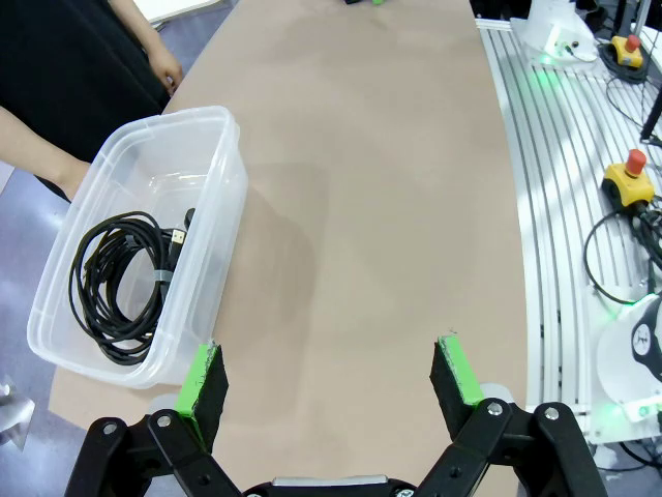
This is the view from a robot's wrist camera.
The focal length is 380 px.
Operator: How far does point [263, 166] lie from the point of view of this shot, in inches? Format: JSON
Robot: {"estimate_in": 20.3}
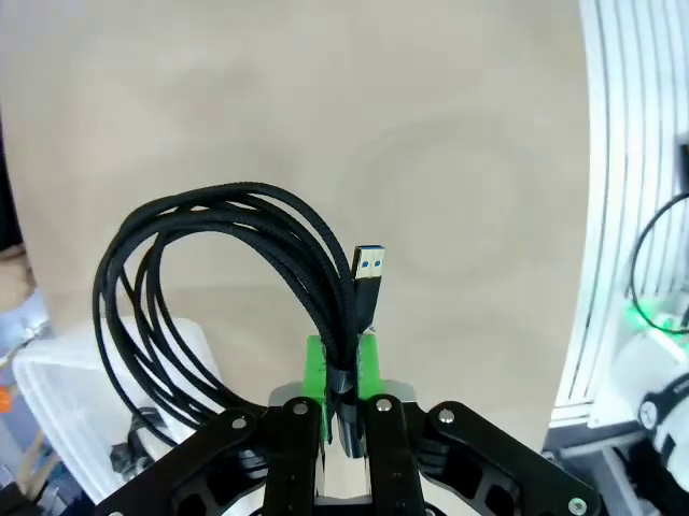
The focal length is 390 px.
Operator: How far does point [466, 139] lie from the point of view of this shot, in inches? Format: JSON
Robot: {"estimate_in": 10.8}
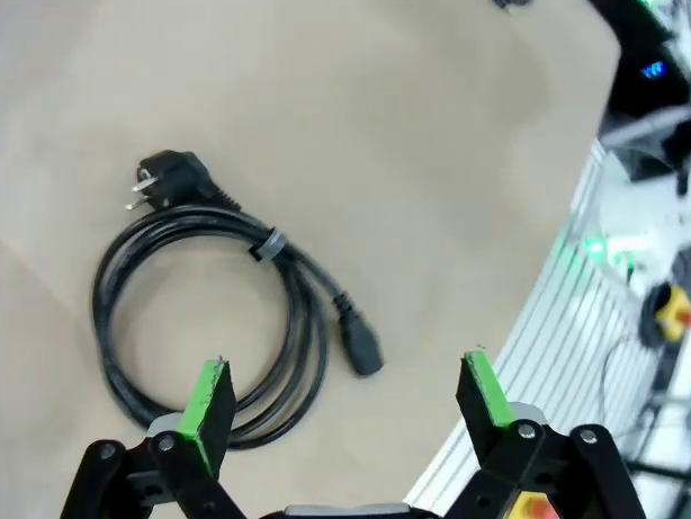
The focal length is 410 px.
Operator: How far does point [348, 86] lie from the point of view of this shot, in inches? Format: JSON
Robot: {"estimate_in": 12.4}
